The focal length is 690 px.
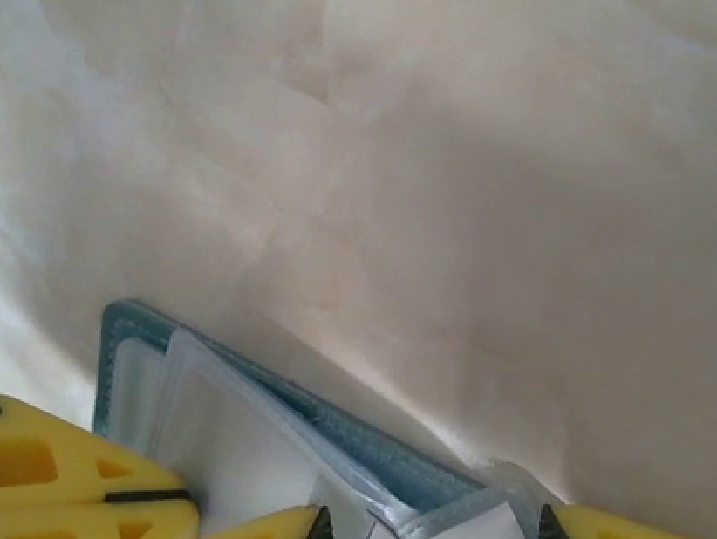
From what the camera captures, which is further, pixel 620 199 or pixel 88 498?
pixel 88 498

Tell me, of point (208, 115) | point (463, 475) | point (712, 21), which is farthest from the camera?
point (208, 115)

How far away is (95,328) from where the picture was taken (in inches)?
6.38

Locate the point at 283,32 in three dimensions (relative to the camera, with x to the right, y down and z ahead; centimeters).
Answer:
(-1.2, -3.9, 11.6)

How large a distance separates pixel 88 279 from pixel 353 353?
0.246ft

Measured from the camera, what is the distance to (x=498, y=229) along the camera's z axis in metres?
0.097

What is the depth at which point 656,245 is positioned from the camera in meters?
0.084

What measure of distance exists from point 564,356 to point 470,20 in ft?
0.160

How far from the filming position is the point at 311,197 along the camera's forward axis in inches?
4.63

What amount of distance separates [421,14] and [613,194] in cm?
3.9

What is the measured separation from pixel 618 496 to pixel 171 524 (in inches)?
2.98

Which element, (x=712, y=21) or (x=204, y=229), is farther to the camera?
(x=204, y=229)

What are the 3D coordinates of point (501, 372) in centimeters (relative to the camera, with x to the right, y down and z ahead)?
(2.1, 1.5, 10.0)

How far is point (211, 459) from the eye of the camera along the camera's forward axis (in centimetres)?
13.2

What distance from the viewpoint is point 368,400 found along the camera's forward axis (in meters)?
0.116

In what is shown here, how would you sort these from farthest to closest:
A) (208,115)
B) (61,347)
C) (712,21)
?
1. (61,347)
2. (208,115)
3. (712,21)

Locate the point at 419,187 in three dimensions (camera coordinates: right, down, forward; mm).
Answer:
(9, -12, 104)

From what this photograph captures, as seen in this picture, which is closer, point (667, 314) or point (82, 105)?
point (667, 314)

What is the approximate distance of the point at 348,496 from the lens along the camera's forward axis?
11.2cm

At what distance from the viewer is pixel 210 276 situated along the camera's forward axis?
136 millimetres

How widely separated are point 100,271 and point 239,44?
6.4cm

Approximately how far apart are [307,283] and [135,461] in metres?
0.046

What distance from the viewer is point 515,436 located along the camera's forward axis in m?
0.100
